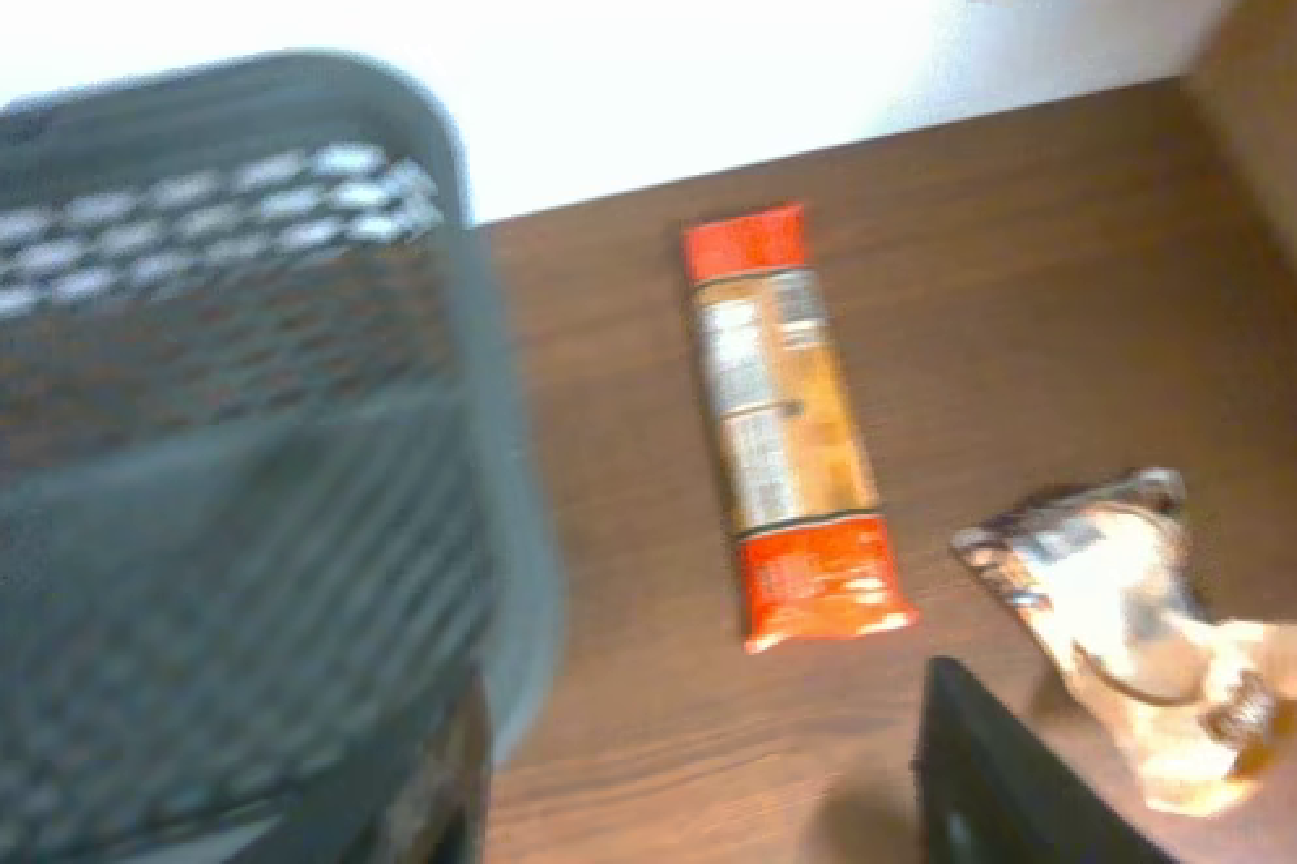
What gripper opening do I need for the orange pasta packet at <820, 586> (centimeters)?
Something like 9.2 cm.
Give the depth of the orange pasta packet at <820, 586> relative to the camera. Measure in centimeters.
Roughly 51.8 cm from the viewpoint.
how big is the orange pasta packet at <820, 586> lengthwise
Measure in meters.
Approximately 0.299 m.
